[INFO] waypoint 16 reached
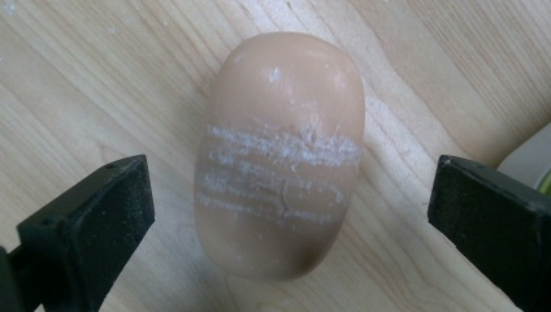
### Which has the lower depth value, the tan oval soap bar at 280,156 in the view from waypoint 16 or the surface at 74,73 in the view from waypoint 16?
The tan oval soap bar at 280,156 in the view from waypoint 16

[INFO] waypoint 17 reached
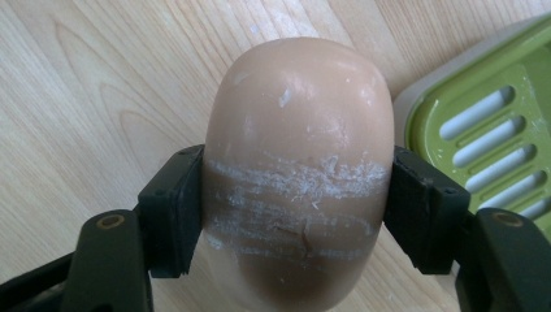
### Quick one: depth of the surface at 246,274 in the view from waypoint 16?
Around 87mm

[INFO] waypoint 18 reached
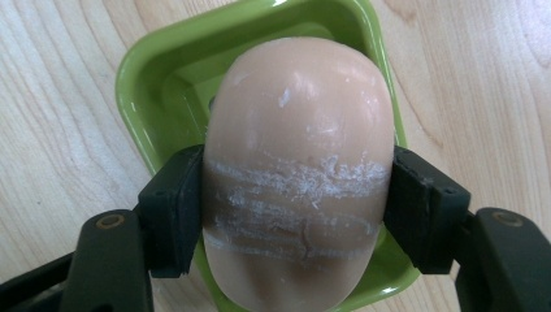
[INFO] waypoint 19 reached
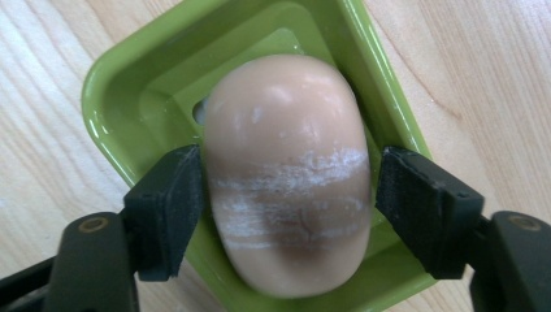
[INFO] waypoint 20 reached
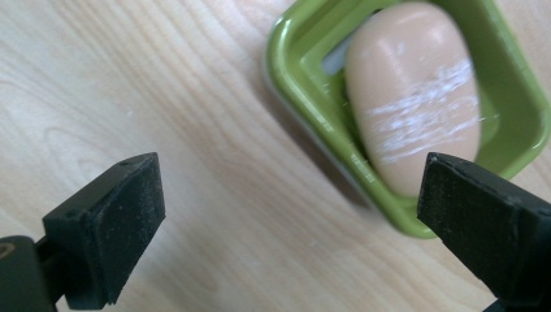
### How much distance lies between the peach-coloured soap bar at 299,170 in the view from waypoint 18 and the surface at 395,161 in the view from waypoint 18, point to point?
Around 33mm

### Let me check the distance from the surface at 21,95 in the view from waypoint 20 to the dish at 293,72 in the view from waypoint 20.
Around 130mm

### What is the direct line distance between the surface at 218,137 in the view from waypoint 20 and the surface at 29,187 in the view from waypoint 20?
Around 99mm

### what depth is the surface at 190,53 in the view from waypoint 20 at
Around 140mm

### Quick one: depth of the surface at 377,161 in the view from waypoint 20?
Around 134mm

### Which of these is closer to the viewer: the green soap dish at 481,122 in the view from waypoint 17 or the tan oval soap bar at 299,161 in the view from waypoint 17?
The tan oval soap bar

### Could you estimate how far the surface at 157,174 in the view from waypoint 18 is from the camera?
Around 74mm

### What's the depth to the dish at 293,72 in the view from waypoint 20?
Around 115mm

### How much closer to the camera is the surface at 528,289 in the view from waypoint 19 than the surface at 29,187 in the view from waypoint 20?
96mm

